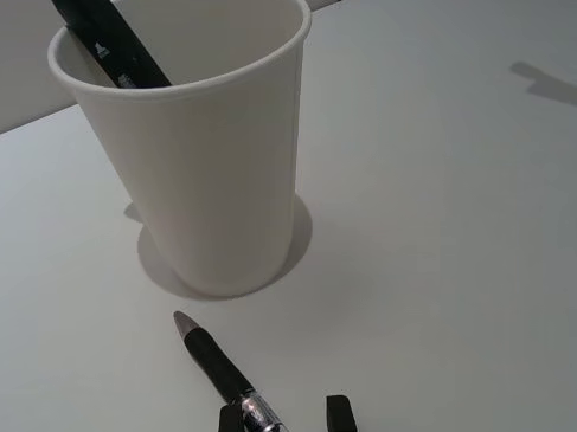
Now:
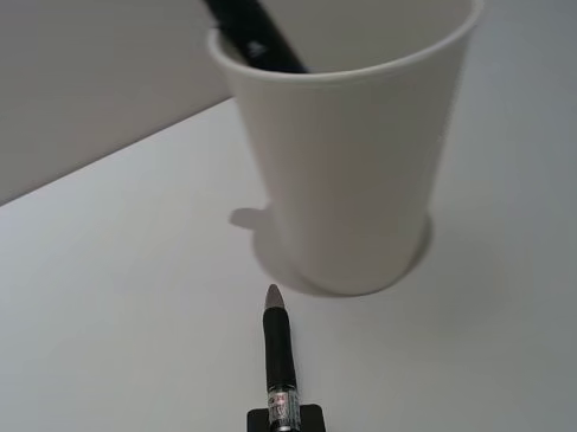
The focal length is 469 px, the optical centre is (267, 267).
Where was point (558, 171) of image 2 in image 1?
[419, 148]
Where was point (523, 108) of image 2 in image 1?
[404, 89]
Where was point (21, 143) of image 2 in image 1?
out of view
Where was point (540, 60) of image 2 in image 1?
[432, 46]
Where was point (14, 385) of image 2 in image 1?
out of view
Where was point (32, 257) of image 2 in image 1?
out of view
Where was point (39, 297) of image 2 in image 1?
out of view
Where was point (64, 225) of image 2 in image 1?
out of view
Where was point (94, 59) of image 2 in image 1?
out of view
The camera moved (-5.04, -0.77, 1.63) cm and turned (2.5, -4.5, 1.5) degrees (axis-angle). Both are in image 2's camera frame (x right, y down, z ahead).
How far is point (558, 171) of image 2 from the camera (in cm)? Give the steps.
In image 1: (419, 148)
Lens distortion: small
Corrected for the turn = (419, 148) rotated by (-2.5, 4.5, -1.5) degrees = (456, 162)
Shift in x = 456 - 558 = -102 px
Pixels from centre = 456 - 267 = 189 px
Depth = (focal length * move right - pixels from centre * move ahead) / shift = (469 * (-5.04) - 189 * 1.63) / (-102) = (-2363.76 - 308.07) / (-102) = -2671.83 / (-102) = 26.2 cm
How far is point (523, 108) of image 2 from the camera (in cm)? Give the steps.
In image 1: (404, 89)
Lens distortion: small
Corrected for the turn = (404, 89) rotated by (-2.5, 4.5, -1.5) degrees = (438, 104)
Shift in x = 438 - 523 = -85 px
Pixels from centre = 438 - 267 = 171 px
Depth = (focal length * move right - pixels from centre * move ahead) / shift = (469 * (-5.04) - 171 * 1.63) / (-85) = (-2363.76 - 278.73) / (-85) = -2642.49 / (-85) = 31.1 cm
